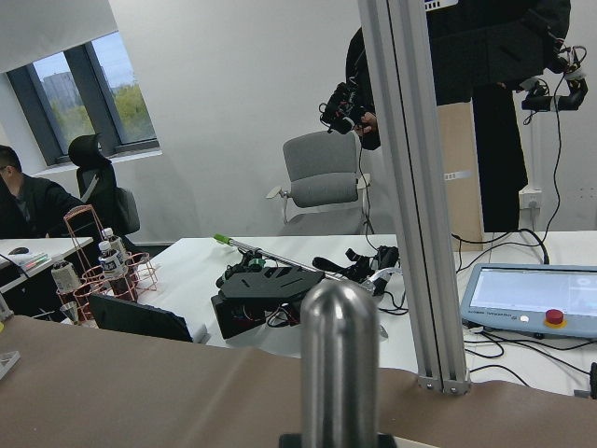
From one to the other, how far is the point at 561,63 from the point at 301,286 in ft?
2.485

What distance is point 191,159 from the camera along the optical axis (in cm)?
311.6

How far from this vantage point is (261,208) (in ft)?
10.027

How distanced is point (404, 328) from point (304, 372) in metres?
0.868

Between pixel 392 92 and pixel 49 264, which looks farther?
pixel 49 264

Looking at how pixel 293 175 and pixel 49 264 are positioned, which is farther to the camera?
pixel 293 175

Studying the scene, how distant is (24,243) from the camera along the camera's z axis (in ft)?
7.404

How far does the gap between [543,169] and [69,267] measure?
2169 mm

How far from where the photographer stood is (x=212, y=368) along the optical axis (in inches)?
31.04

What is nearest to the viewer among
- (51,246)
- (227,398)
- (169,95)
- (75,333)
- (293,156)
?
(227,398)

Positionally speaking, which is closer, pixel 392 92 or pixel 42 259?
pixel 392 92

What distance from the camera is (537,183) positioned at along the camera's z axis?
7.339 feet

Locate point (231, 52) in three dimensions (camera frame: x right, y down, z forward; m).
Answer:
(-0.414, -1.038, 2.636)

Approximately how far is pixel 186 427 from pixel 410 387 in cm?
34.9

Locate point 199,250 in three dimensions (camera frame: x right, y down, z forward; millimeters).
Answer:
(-376, 105, 1613)

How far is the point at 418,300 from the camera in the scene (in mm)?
564

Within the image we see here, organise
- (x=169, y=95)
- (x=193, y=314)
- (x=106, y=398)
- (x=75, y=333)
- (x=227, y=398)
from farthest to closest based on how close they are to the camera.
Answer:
(x=169, y=95)
(x=193, y=314)
(x=75, y=333)
(x=106, y=398)
(x=227, y=398)

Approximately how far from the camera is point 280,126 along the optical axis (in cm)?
272.5

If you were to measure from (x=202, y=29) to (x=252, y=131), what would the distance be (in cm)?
67.5

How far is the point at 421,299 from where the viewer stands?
0.560 meters

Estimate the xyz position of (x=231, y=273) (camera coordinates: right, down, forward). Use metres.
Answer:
(-0.181, 0.137, 1.153)

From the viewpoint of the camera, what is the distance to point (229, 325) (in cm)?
102.9

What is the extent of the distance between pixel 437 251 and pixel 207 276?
3.261 ft
